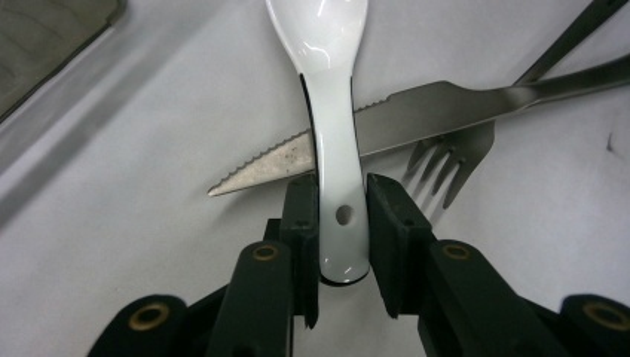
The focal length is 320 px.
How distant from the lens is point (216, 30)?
12.8 cm

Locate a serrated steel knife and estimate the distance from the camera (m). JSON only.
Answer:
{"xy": [415, 116], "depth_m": 0.115}

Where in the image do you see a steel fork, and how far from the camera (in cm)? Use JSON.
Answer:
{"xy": [450, 159], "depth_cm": 12.7}

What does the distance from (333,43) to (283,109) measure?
33 mm

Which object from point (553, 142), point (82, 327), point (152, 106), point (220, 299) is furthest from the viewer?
point (553, 142)

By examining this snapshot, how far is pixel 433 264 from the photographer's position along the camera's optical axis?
6.4cm

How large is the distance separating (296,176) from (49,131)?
0.086m

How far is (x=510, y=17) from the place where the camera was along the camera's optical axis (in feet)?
0.504

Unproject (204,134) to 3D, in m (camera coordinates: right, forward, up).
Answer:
(-0.040, 0.117, 0.016)

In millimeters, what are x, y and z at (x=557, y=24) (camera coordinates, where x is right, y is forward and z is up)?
(119, 157, 76)

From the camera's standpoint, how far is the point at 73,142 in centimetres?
10.9

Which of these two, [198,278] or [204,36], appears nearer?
[198,278]

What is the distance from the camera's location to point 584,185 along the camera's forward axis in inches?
5.37

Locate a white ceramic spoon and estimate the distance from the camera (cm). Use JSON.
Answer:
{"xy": [330, 110], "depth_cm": 9.4}

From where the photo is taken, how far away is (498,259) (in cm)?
12.2

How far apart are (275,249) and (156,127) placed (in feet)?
0.248

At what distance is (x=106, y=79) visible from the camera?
0.116 metres

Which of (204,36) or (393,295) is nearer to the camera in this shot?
(393,295)

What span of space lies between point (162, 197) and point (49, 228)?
1.37 inches

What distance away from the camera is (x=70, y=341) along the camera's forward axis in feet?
0.311
